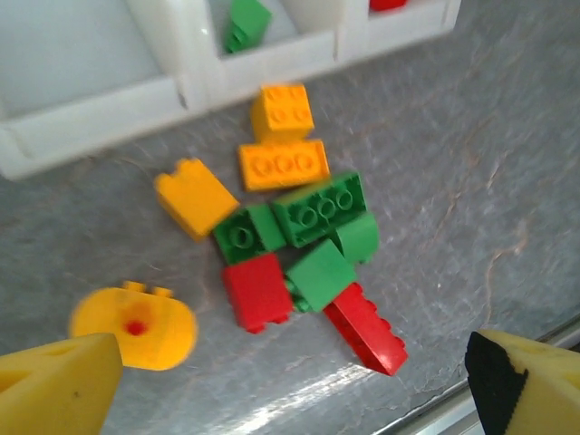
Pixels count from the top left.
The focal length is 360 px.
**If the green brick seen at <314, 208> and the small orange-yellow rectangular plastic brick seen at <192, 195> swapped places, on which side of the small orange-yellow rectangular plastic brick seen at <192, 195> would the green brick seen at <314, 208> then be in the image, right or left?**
left

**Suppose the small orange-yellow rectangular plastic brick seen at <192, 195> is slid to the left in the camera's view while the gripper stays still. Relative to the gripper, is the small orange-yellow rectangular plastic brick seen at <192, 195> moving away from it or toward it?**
away from it

